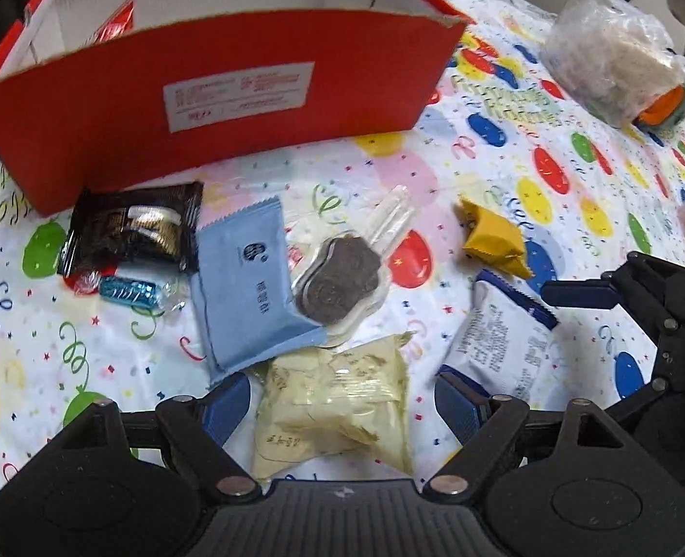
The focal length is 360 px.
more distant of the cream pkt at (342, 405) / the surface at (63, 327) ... The surface at (63, 327).
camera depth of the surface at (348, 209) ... 0.224 m.
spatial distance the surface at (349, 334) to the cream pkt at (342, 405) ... 0.062 m.
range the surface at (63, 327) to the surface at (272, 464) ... 0.136 m.
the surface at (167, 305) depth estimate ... 0.175 m.
